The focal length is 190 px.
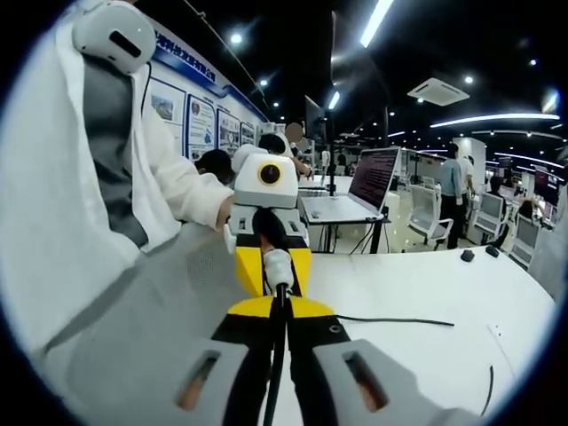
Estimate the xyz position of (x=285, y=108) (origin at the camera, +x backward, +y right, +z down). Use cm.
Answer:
(-467.6, 2.5, -296.3)

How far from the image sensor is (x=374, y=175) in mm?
658

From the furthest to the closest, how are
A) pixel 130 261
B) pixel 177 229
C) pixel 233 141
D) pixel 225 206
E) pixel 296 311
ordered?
pixel 233 141 > pixel 225 206 > pixel 177 229 > pixel 130 261 > pixel 296 311

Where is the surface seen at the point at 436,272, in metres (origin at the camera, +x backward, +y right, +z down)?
(-0.460, 0.521, 0.203)

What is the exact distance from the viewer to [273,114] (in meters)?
4.781

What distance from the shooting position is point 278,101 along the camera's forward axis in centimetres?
435.9

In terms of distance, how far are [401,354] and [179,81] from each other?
2563 mm

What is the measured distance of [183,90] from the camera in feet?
5.100

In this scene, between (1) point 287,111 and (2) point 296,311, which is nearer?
(2) point 296,311

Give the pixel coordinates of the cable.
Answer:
(276, 364)

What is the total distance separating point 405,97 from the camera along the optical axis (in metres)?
2.823

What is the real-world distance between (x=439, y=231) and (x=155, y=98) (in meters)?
3.301

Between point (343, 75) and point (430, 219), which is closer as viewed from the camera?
point (343, 75)

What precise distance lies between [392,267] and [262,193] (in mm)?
547

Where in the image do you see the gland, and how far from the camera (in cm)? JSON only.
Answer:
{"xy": [278, 266], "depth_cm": 14.0}

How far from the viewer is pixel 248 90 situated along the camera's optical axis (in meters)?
3.288

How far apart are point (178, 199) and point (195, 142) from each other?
2110 millimetres

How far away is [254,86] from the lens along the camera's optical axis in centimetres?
335.1

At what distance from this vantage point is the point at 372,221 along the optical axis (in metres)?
0.565
